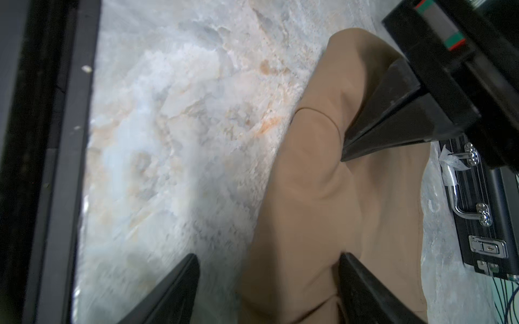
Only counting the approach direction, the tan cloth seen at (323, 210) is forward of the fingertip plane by 0.027 metres.
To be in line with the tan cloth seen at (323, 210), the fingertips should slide 0.038 metres right.
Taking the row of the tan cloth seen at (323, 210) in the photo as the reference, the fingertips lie below it.
